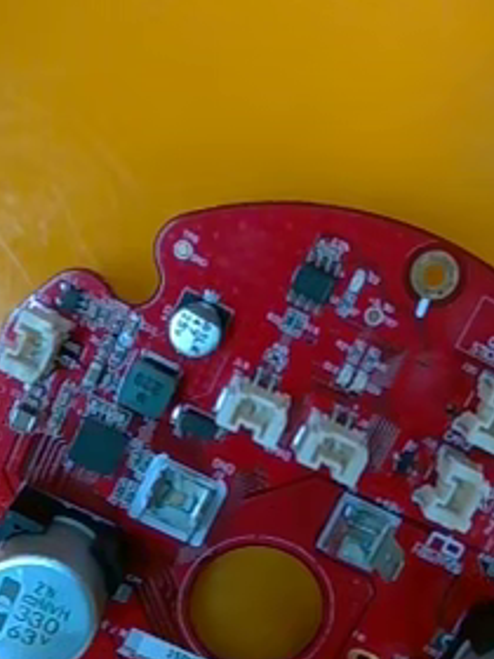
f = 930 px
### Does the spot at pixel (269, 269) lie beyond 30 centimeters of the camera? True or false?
False

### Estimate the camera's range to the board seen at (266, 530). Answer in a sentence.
The depth at the board seen at (266, 530) is 12.1 centimeters.

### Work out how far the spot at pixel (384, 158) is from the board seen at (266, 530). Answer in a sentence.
The distance from the spot at pixel (384, 158) to the board seen at (266, 530) is 5.3 centimeters.

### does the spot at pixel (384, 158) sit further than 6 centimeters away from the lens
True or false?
True

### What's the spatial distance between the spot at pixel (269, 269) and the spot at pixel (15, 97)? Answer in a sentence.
Measured in 3D, the distance from the spot at pixel (269, 269) to the spot at pixel (15, 97) is 4.2 centimeters.

